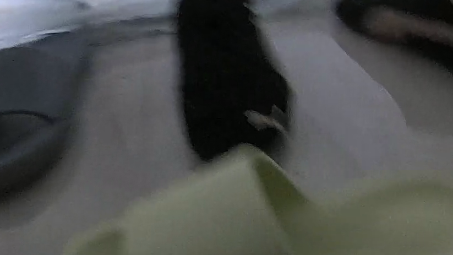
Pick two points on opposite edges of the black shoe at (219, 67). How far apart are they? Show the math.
Physical span ≈ 7.3 cm
Opposite edges: (181, 73), (269, 60)
Span in pixels = √((269 - 181)² + (73 - 60)²) = 89 px
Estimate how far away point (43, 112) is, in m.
0.30
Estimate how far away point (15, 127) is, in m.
0.29
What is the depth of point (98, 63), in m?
0.44
